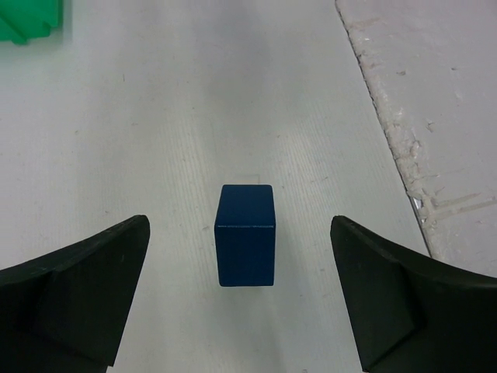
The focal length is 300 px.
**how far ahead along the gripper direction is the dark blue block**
About 0.023 m along the axis.

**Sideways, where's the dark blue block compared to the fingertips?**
0.004 m to the right, roughly.

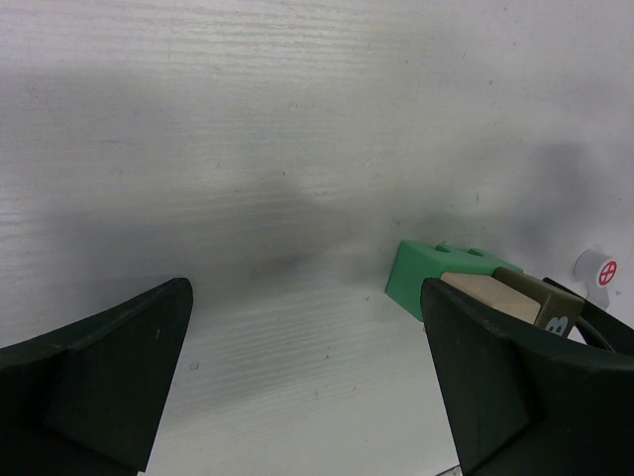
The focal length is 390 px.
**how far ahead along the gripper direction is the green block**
About 0.028 m along the axis.

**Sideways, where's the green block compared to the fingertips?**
0.052 m to the right, roughly.

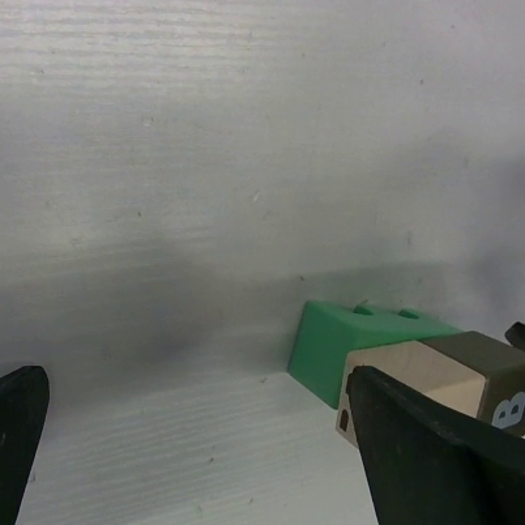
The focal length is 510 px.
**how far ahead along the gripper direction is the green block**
About 0.027 m along the axis.

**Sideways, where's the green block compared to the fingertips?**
0.045 m to the right, roughly.

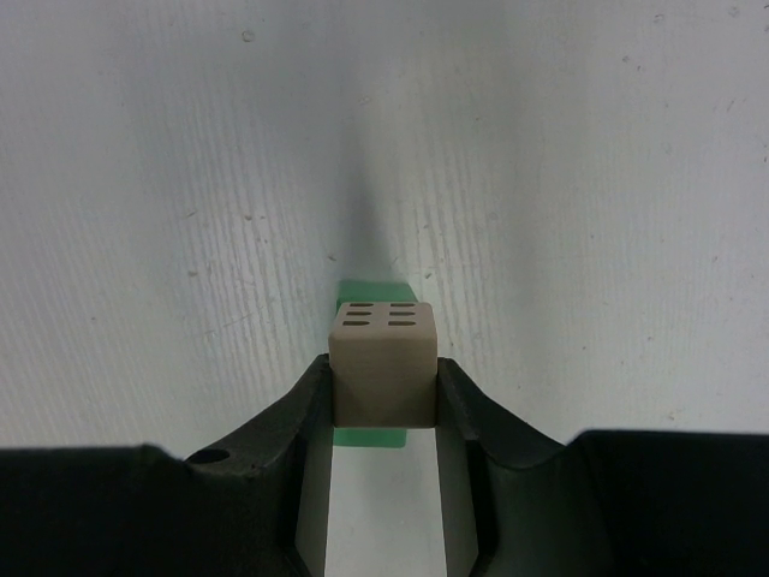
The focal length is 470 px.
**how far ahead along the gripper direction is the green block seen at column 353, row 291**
About 0.044 m along the axis.

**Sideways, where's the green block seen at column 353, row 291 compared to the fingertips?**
0.015 m to the left, roughly.

